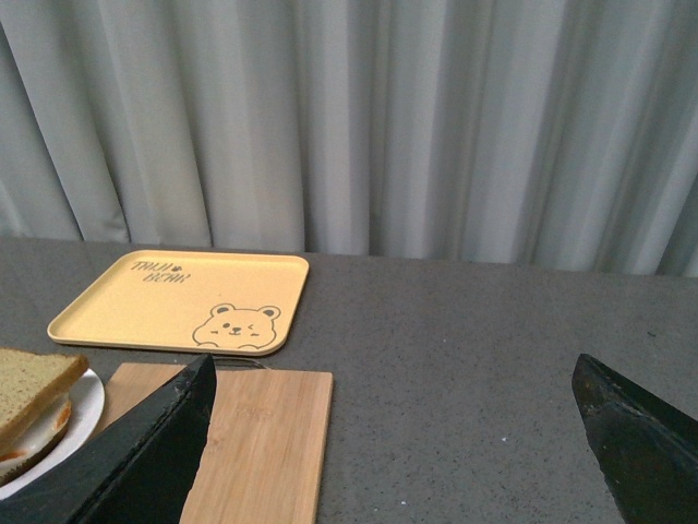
Which one is more in the foreground, the spot at [240, 402] or the spot at [277, 170]?
Answer: The spot at [240, 402]
how far away is the spot at [549, 216] from the camera in this shot
Answer: About 709 mm
If you measured straight from the spot at [321, 45] to the spot at [455, 309] with a ruler, what would you get?
Answer: About 404 mm
Tell me if the spot at [37, 230] is nearer to the camera than 1000 mm. Yes or no?
Answer: Yes
what depth is the spot at [321, 45] at
Answer: About 587 mm
Determine whether the spot at [455, 309] is positioned at a distance of less than 300 mm from the camera. Yes or no?
Answer: No
How far into the scene is the spot at [458, 114], counting from the camera?
Answer: About 639 mm
